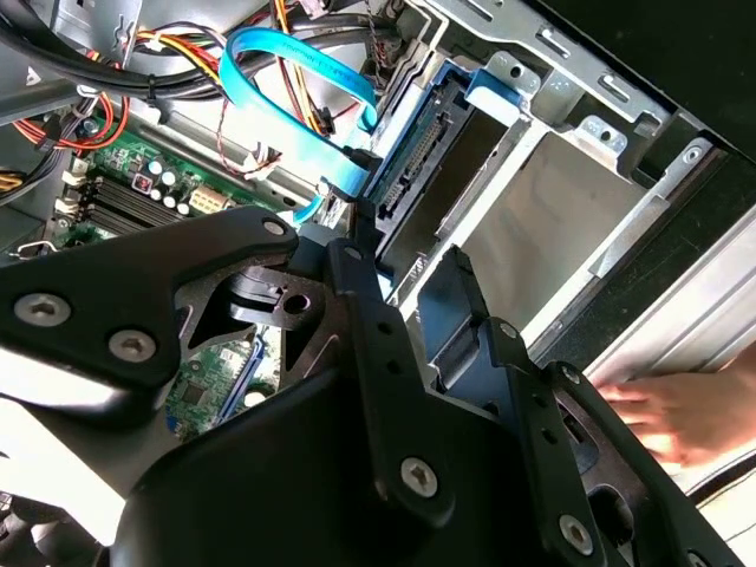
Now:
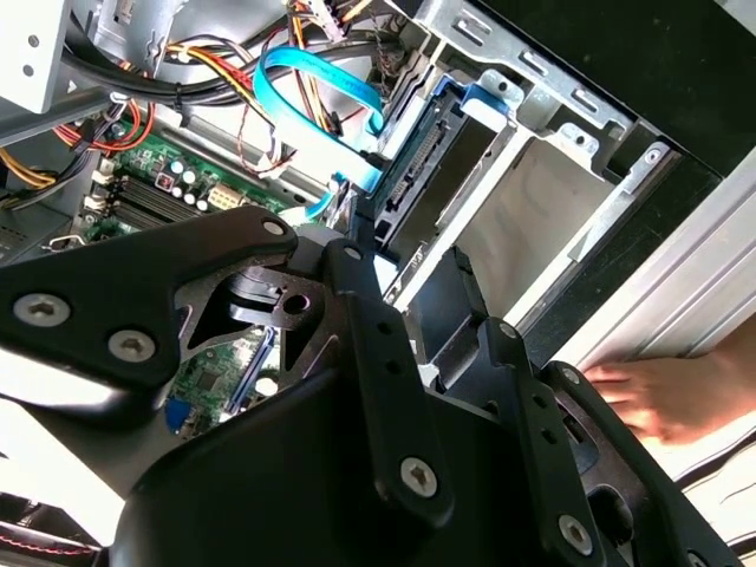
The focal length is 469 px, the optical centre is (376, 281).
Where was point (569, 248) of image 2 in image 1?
[591, 262]
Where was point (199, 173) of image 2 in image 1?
[179, 173]
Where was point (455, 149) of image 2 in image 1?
[458, 147]
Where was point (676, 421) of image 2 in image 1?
[695, 445]
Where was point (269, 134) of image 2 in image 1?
[256, 131]
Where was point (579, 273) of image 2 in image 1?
[602, 291]
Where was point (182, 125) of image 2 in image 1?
[161, 122]
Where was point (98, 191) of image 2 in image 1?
[69, 194]
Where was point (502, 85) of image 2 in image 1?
[515, 71]
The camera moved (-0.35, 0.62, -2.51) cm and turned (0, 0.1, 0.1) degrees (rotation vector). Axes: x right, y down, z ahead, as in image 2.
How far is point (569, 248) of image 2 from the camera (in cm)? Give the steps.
Match in image 1: (591, 262)
Lens distortion: small
With the camera's turn undone = (591, 262) rotated by (0, -0.1, -0.1) degrees = (590, 262)
Parallax in x = 590 − 569 = 21 px
Pixels from centre = 590 − 376 = 214 px
Depth = (focal length × move right − pixels from centre × move ahead) ÷ parallax = (469 × (-0.35) − 214 × (-2.51)) ÷ 21 = (-164.15 − (-537.14)) ÷ 21 = 372.99 ÷ 21 = 17.8 cm
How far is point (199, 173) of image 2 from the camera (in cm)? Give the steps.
Match in image 1: (179, 173)
Lens distortion: small
With the camera's turn undone = (179, 173) rotated by (0, -0.1, -0.1) degrees = (178, 173)
Parallax in x = 178 − 199 = -21 px
Pixels from centre = 178 − 376 = -198 px
Depth = (focal length × move right − pixels from centre × move ahead) ÷ parallax = (469 × (-0.35) − (-198) × (-2.51)) ÷ (-21) = (-164.15 − 496.98) ÷ (-21) = -661.13 ÷ (-21) = 31.5 cm
